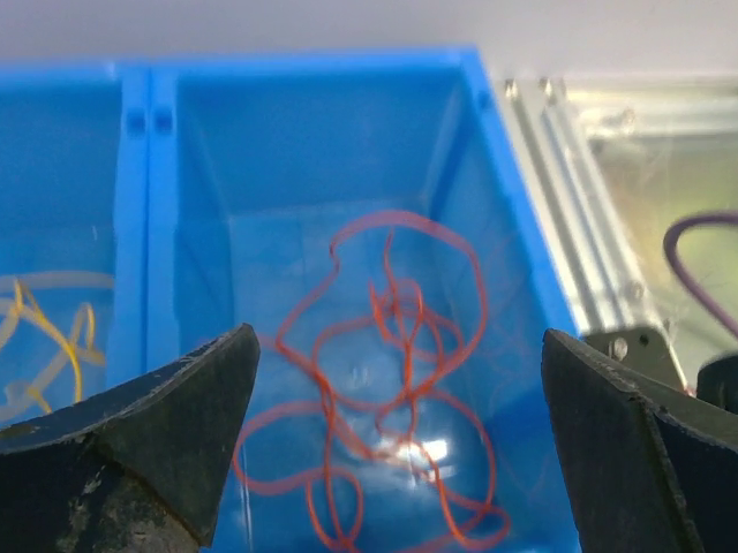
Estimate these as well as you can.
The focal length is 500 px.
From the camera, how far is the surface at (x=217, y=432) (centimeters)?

11.8 centimeters

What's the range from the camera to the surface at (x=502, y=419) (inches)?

9.4 inches

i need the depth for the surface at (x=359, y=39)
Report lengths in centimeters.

34.0 centimeters

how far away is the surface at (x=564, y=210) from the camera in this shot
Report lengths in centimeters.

33.8 centimeters

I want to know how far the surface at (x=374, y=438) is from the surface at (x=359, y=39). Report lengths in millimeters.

259 millimeters

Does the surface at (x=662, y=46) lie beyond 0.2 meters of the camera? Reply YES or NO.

YES

